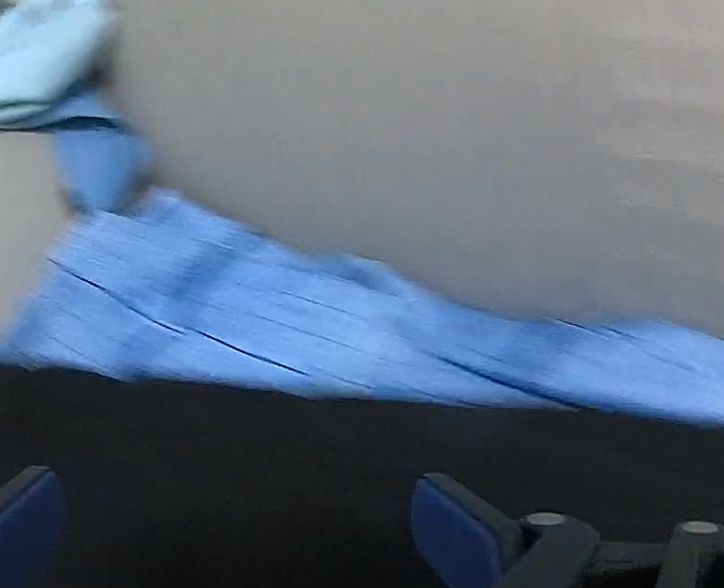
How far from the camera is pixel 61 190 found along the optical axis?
39.9 centimetres

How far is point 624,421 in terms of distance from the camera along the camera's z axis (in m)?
0.270

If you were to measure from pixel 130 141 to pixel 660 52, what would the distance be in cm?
31.5

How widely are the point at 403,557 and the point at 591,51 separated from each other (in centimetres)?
23.0

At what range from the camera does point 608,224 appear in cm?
32.4

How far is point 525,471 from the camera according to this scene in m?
0.260

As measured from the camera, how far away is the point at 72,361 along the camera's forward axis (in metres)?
0.349

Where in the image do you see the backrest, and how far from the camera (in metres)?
(580, 85), 0.310 metres

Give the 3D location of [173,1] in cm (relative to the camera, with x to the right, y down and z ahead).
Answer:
(-11.3, -18.7, 41.3)

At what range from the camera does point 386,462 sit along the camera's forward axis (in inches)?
10.60

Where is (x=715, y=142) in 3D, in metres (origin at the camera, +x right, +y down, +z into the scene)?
(0.162, -0.068, 0.290)

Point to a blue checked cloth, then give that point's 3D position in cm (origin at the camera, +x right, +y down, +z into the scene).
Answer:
(296,322), at (-3.3, 1.4, 35.6)

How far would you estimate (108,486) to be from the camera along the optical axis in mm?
265

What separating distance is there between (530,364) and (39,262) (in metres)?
0.270

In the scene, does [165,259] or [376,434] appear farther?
[165,259]

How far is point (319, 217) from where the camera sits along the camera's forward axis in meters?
0.398

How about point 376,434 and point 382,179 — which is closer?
point 376,434

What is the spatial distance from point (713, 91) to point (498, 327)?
150 millimetres

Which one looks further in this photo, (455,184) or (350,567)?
(455,184)
